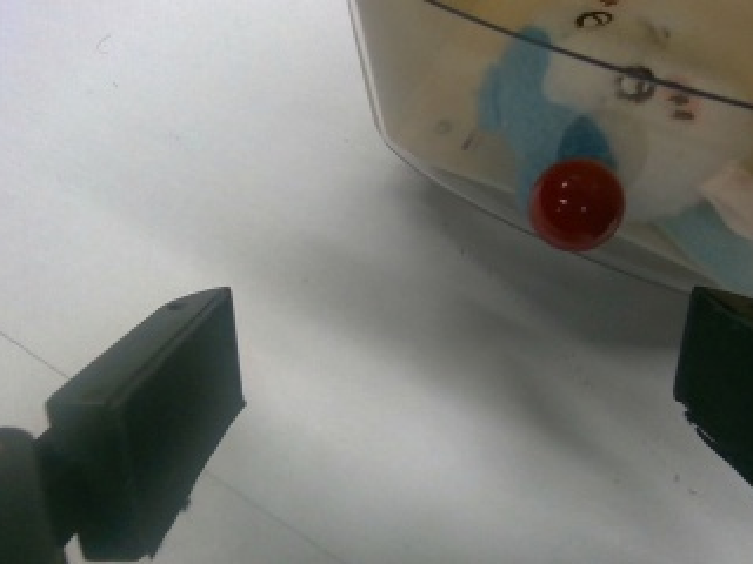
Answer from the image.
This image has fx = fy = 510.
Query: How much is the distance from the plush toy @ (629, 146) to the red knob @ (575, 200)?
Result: 30 mm
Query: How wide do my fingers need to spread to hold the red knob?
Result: 17 mm
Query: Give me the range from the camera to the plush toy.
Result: 111 mm
